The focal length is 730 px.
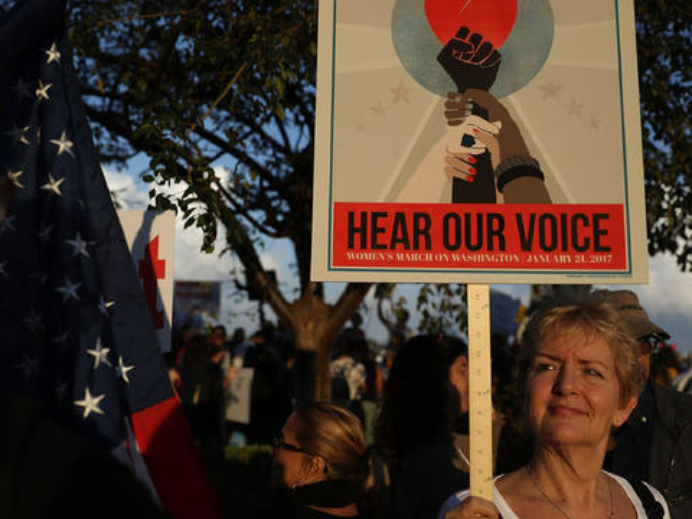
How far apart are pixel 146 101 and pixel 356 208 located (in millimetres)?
5567

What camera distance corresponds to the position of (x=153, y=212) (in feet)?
11.9

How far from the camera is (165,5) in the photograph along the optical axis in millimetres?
8374

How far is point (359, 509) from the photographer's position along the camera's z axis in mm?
3318

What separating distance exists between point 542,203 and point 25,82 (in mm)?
1737

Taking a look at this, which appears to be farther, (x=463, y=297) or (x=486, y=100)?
(x=463, y=297)

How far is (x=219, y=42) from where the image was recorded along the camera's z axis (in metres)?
6.49

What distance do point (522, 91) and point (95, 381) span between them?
68.3 inches

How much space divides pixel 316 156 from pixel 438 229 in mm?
511

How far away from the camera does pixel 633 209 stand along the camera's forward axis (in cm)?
257

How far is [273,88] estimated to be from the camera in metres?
5.96

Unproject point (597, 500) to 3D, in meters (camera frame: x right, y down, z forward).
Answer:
(0.86, 0.82, 2.50)

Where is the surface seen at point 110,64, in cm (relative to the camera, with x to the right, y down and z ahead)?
(-279, -231, 854)

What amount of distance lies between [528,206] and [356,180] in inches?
23.9

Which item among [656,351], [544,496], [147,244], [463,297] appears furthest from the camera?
[463,297]

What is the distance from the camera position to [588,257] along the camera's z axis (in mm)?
2562

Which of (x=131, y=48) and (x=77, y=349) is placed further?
(x=131, y=48)

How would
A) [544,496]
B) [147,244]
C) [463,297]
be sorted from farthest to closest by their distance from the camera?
[463,297] → [147,244] → [544,496]

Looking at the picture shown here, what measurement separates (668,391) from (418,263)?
55.1 inches

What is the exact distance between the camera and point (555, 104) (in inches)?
102

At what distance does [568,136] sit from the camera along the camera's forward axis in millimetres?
2594

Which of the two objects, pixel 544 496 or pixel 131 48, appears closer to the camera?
pixel 544 496

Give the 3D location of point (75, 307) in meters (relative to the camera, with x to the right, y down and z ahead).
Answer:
(-0.77, 0.14, 2.06)
